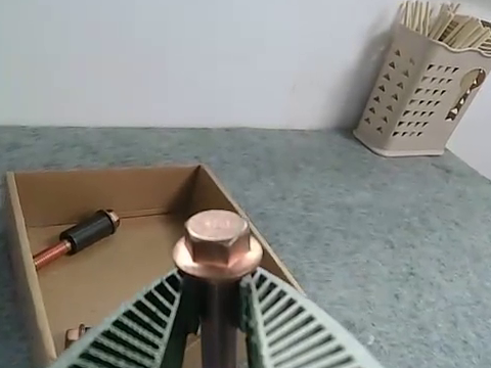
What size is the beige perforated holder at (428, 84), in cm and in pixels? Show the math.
True size: about 15.7 cm
Edges: (402, 155), (446, 45)
Size in the image = sqrt((446 - 402)^2 + (155 - 45)^2) = 118 px
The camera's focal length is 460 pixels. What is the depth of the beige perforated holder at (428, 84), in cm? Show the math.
Distance = focal length * true size / size in the image = 460 * 15.7 / 118 = 61.2 cm
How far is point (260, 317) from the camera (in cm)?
9.9
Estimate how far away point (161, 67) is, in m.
0.48
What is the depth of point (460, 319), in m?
0.39
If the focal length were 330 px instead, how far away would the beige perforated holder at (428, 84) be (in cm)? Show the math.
Distance = focal length * true size / size in the image = 330 * 15.7 / 118 = 43.9 cm
